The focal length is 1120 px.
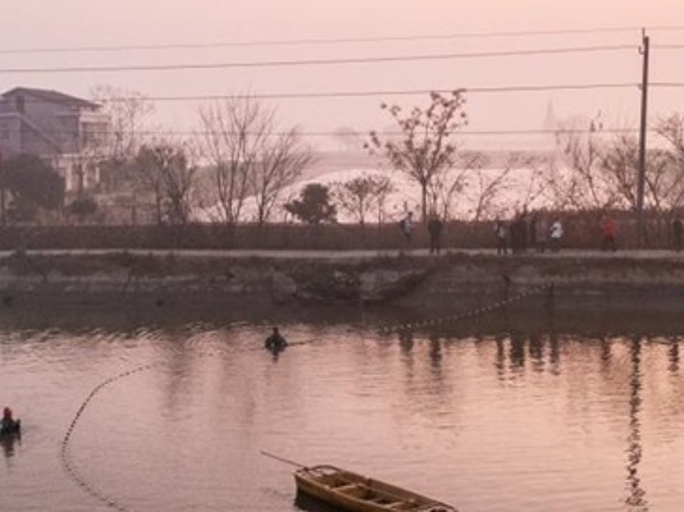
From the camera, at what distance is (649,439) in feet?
115

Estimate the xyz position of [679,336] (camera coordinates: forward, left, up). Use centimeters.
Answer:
(5283, -1630, -387)

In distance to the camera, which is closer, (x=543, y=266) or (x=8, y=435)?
(x=8, y=435)

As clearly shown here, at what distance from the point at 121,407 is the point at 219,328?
55.4 ft

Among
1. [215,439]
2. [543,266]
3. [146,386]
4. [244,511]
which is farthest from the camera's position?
[543,266]

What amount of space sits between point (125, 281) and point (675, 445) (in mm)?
43979

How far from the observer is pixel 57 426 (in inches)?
1575

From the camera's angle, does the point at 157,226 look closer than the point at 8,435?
No

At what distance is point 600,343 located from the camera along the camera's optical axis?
51767 mm

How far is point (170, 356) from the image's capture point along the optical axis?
171 ft

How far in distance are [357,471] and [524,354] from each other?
1823cm

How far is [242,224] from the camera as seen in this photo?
258 ft

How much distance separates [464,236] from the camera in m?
74.3

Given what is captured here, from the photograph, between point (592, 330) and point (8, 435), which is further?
point (592, 330)

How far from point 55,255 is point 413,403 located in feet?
126

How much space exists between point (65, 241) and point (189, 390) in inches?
1466

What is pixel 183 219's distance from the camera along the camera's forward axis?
261ft

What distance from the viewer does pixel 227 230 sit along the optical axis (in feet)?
257

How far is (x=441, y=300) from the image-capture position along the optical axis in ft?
214

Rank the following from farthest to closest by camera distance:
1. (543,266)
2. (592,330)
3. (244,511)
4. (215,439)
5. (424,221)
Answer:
(424,221), (543,266), (592,330), (215,439), (244,511)

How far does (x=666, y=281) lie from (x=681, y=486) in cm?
3420

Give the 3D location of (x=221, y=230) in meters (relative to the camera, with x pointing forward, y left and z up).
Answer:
(78.44, 8.11, 1.70)

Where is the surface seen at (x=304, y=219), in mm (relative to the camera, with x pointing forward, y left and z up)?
(79094, 2530, 2530)
